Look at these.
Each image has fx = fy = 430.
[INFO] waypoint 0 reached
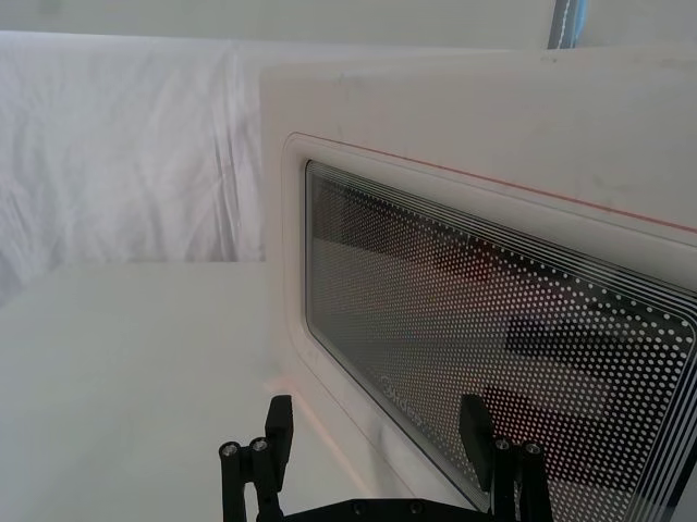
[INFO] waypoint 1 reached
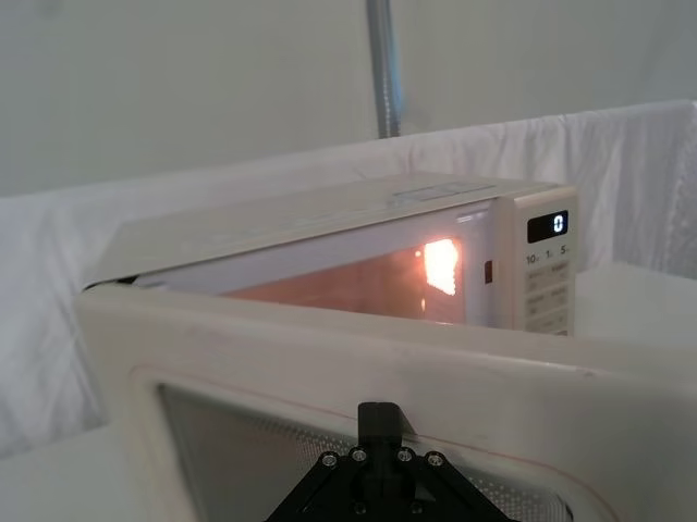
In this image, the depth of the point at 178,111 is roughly 82 cm.
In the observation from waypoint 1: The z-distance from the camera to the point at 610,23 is 113 cm.
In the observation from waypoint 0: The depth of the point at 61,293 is 52 cm.
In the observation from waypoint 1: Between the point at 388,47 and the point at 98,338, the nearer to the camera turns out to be the point at 98,338.
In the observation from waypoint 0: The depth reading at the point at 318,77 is 24 cm.
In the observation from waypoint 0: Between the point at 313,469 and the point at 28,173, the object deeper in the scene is the point at 28,173.
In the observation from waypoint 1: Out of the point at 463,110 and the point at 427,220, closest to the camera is the point at 427,220.
